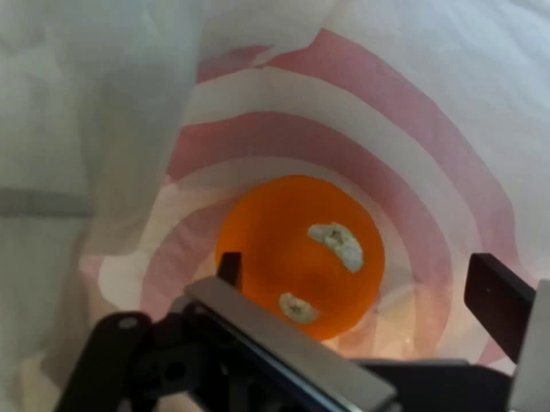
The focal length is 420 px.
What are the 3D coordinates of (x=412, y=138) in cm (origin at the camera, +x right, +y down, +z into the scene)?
(5.8, -2.8, 17.7)

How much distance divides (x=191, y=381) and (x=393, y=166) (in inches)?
4.73

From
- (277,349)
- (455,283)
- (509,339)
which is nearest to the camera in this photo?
(277,349)

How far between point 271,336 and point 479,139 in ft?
0.43

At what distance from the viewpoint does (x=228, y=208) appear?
18.8 centimetres

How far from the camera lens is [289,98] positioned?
0.17 meters

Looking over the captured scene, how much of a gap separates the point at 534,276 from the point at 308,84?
129mm

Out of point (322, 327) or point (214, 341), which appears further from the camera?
point (322, 327)

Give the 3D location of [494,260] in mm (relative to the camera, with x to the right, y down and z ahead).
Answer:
(79, 19, 150)

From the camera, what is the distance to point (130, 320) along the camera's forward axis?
10.1cm

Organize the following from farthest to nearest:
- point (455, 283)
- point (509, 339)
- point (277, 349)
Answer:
point (455, 283), point (509, 339), point (277, 349)

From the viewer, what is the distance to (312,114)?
17.7 cm

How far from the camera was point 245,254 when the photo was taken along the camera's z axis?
0.16m

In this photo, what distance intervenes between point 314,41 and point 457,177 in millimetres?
83

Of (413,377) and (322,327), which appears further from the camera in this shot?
(322,327)

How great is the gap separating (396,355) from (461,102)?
11.8cm

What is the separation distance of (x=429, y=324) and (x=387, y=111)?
3.93 inches

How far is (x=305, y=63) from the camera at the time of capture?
0.557 feet

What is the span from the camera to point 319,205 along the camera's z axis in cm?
16.6

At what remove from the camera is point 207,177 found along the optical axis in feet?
0.61

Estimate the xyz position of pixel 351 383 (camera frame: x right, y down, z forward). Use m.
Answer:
(0.014, 0.032, 0.076)

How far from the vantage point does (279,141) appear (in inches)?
7.12

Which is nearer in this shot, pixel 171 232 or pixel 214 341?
pixel 214 341
